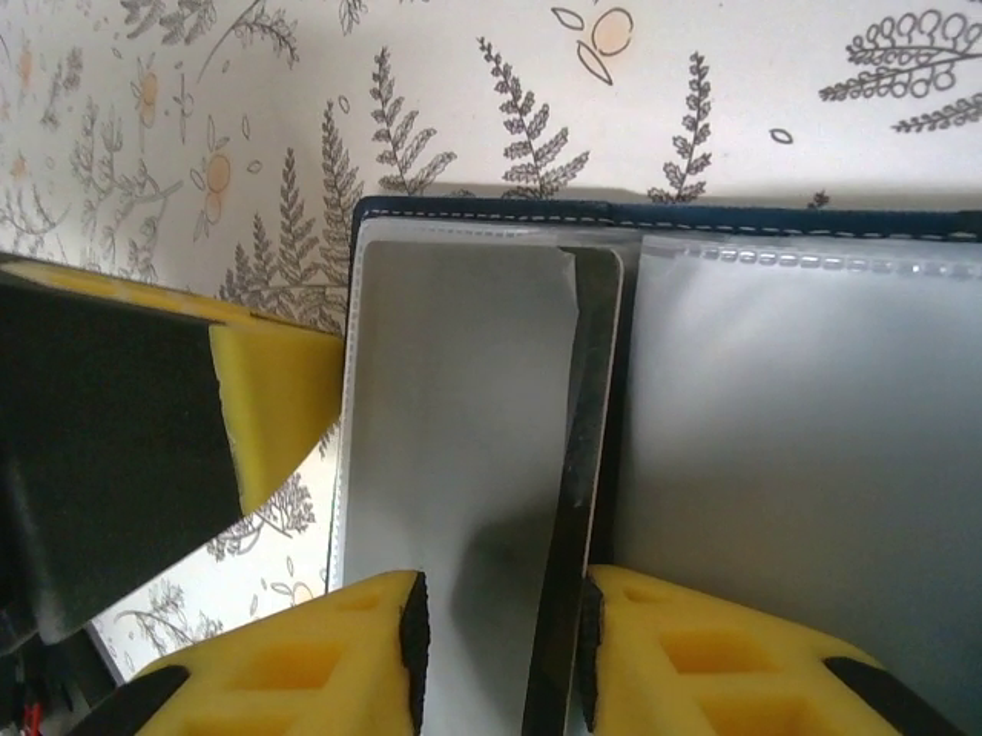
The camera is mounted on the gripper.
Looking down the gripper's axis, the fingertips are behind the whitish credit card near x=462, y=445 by 1.5 cm.
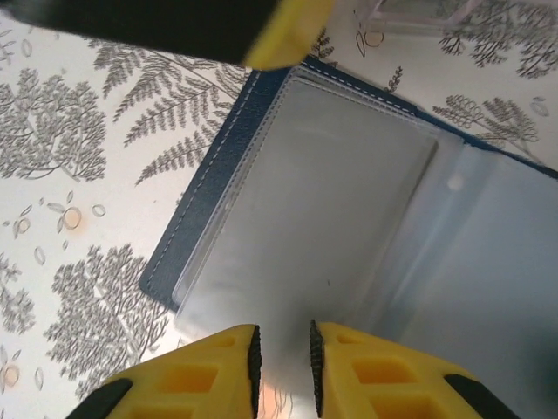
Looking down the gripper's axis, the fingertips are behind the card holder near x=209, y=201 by 4.8 cm.
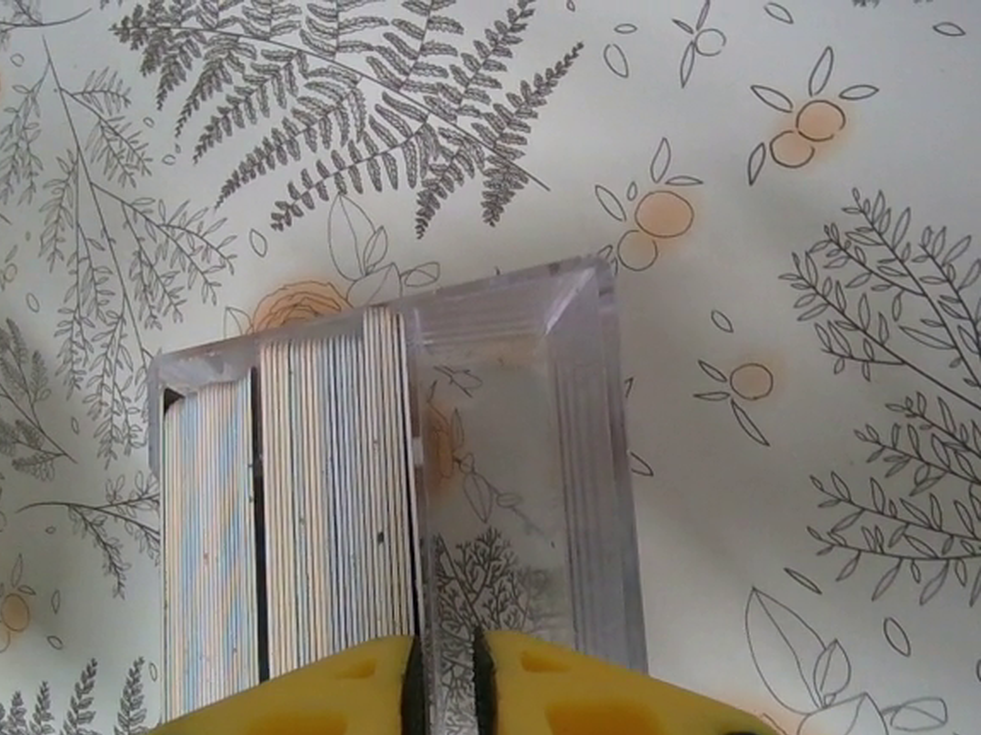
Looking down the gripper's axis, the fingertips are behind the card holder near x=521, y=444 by 7.2 cm.
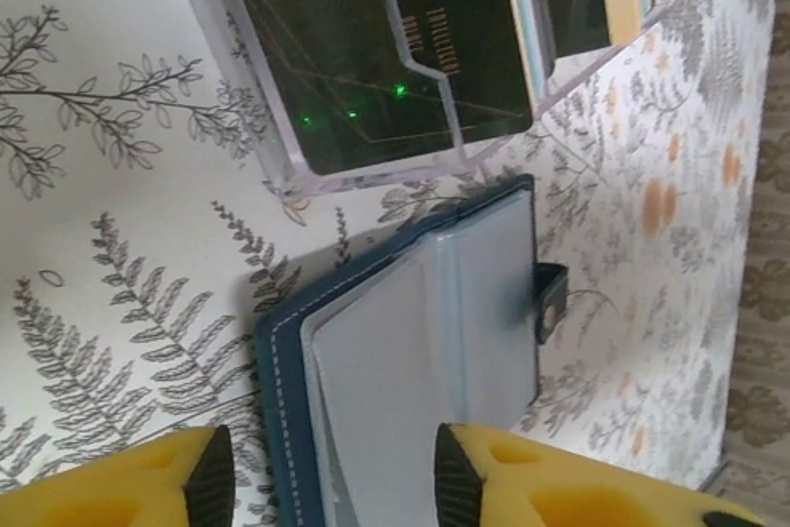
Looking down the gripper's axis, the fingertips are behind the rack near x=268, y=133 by 7.9 cm.
